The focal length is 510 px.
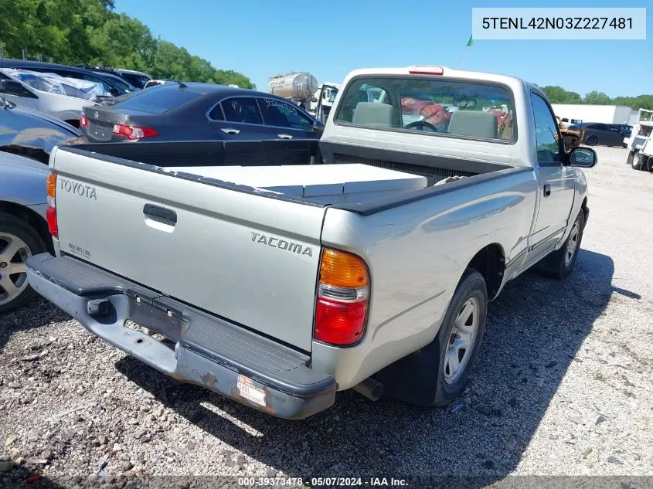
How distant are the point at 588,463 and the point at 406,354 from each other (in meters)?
1.27

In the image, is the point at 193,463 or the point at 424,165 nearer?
the point at 193,463

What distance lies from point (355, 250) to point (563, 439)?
6.46 ft

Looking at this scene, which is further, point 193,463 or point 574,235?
point 574,235

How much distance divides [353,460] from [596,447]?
1.44 m

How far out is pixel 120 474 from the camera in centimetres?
240

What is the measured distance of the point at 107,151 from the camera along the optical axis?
3141 millimetres

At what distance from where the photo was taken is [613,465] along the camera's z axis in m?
2.77

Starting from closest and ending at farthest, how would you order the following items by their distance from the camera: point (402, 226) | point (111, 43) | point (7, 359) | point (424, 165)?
point (402, 226) < point (7, 359) < point (424, 165) < point (111, 43)

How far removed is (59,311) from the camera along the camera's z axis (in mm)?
3875

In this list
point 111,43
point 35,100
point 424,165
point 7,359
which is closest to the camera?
point 7,359

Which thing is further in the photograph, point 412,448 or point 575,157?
point 575,157

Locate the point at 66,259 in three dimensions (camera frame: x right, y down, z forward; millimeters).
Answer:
(-1493, 89, 2924)

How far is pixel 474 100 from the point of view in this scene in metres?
4.14

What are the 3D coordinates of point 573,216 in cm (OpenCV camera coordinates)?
(253, -28, 520)

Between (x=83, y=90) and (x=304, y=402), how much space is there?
10709 mm

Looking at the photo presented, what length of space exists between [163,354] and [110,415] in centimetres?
74

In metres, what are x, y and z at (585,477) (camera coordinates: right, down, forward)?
(1.36, 1.22, 2.66)

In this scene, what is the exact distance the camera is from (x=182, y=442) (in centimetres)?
264

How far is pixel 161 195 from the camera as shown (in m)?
2.37

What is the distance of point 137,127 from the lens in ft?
19.9

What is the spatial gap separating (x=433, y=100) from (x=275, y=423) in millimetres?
2959

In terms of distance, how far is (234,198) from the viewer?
7.00 ft
